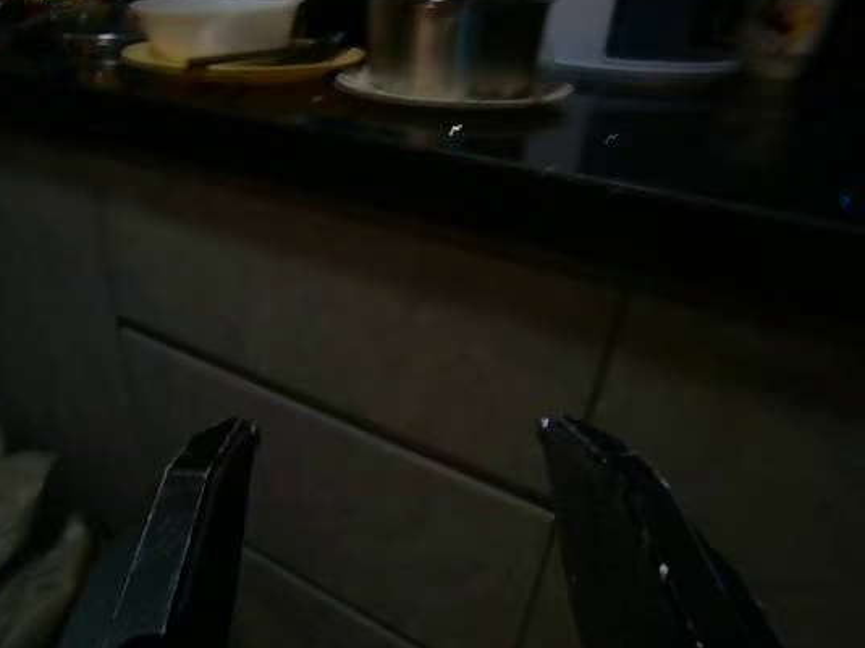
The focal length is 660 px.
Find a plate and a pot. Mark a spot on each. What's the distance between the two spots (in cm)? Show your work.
Plate: pixel (353, 83), depth ≈ 52.7 cm
Pot: pixel (442, 36), depth ≈ 47.0 cm
Offset across the image ≈ 6.5 cm
Depth offset = 52.7 - 47.0 = 5.7 cm
Total distance = √(offset across the image² + depth offset²) = √(6.5² + 5.7²) = 8.6 cm
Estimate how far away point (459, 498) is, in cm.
50.2
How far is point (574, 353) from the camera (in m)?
0.398
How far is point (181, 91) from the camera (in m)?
0.518
